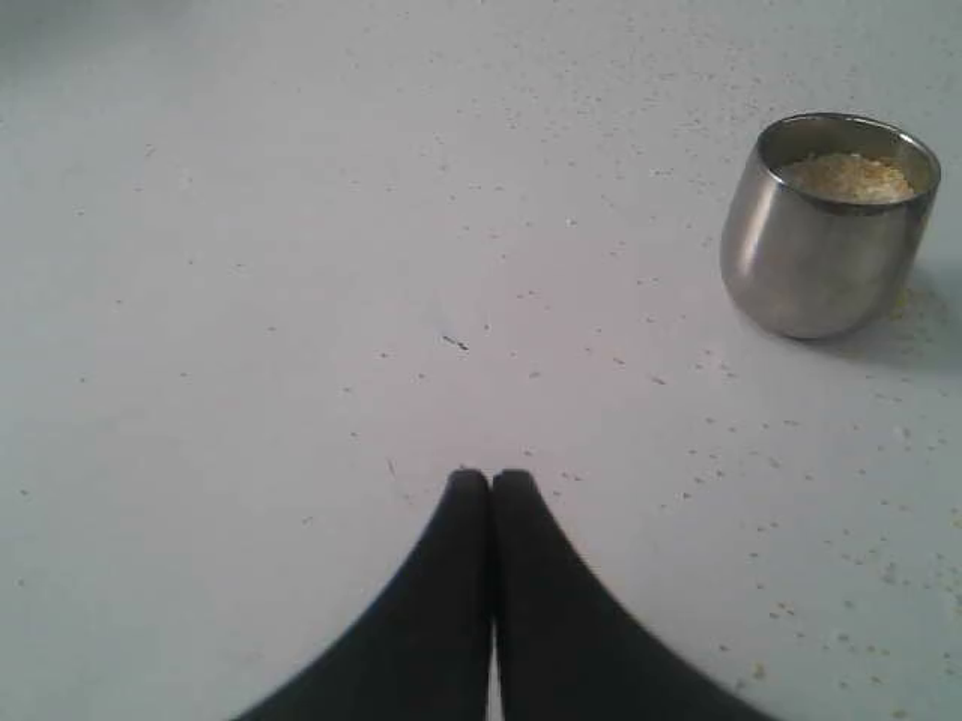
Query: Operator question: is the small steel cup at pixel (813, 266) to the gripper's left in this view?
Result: nope
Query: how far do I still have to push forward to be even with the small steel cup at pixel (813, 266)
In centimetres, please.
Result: 18.1
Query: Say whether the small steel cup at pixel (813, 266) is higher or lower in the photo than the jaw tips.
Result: higher
